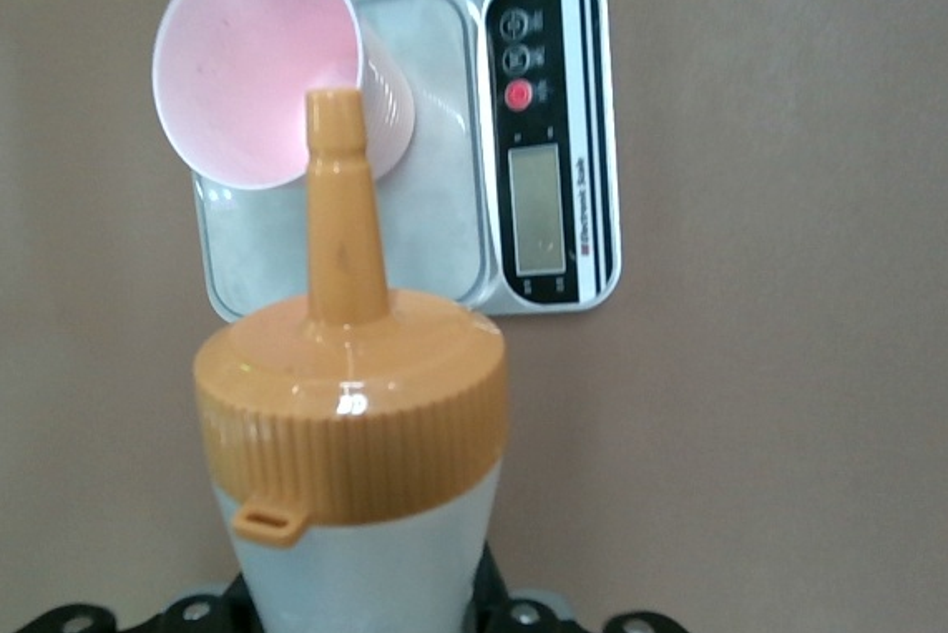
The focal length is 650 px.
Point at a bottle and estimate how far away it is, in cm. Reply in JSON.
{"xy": [352, 397], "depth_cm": 8.4}
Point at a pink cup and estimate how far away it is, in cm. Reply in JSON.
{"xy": [261, 30], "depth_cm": 23.9}
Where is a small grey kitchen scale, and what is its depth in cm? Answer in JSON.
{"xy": [497, 205], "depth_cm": 28.4}
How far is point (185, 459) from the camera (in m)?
0.387
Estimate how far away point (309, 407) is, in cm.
8.4
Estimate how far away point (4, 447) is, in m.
0.435
